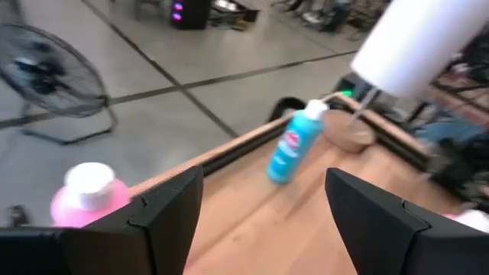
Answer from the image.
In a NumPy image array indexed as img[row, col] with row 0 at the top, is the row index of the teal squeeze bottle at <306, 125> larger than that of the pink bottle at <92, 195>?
no
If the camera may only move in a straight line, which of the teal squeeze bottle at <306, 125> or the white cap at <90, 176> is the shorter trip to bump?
the white cap
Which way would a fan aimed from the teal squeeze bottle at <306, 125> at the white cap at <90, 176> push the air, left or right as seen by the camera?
left
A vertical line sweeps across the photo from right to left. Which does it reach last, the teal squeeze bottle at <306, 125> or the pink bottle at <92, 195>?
the pink bottle
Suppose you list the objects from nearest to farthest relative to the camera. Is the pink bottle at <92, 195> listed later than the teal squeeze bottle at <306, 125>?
no
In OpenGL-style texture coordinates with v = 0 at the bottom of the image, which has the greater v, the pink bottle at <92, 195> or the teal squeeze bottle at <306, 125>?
the teal squeeze bottle
